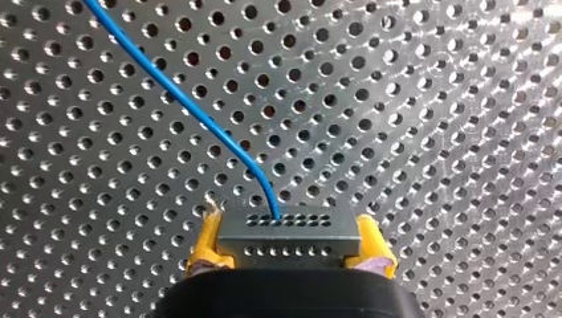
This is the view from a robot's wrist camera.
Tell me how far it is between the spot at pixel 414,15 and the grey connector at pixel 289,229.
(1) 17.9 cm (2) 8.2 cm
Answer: (1)
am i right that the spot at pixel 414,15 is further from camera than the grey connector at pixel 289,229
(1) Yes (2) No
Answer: (1)
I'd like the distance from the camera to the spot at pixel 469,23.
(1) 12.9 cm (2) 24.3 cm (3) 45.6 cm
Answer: (2)
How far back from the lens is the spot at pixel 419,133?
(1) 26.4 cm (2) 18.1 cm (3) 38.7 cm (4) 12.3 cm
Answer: (1)
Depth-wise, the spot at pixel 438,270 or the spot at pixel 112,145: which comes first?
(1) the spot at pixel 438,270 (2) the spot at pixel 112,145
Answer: (2)
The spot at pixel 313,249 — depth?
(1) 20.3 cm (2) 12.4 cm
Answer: (2)
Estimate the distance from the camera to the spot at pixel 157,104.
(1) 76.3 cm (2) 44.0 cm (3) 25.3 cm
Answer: (3)
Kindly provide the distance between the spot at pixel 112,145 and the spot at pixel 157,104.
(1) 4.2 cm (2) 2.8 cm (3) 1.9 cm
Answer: (1)
